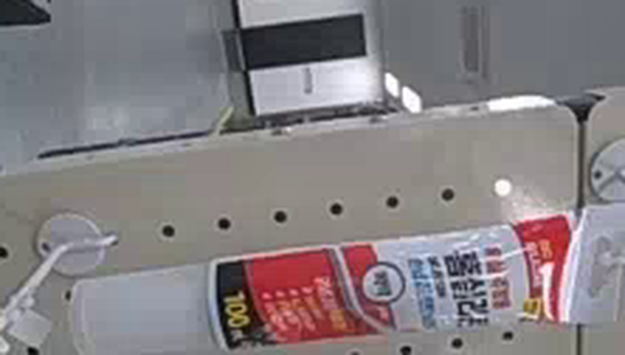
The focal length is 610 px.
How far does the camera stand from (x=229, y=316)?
21.5cm

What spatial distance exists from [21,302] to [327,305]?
0.130 metres

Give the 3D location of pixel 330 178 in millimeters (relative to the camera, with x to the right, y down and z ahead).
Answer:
(10, 1, 310)

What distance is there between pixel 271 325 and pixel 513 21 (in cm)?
52.6

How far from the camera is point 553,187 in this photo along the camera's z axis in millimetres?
313

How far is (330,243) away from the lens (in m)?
0.318

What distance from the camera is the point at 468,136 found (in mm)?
307

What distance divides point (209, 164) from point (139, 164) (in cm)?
3.5

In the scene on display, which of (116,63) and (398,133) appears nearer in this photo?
(398,133)

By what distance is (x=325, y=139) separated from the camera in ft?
1.006

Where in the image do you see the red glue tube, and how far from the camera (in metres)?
[398, 291], 0.215 metres

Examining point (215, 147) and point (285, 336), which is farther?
point (215, 147)

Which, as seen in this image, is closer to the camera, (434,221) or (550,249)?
(550,249)

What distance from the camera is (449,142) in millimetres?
307

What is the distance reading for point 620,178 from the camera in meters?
0.299

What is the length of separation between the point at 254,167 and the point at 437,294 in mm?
128

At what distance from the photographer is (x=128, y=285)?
225mm

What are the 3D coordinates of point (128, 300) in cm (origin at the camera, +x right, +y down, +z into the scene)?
(-6.7, 4.5, 22.3)
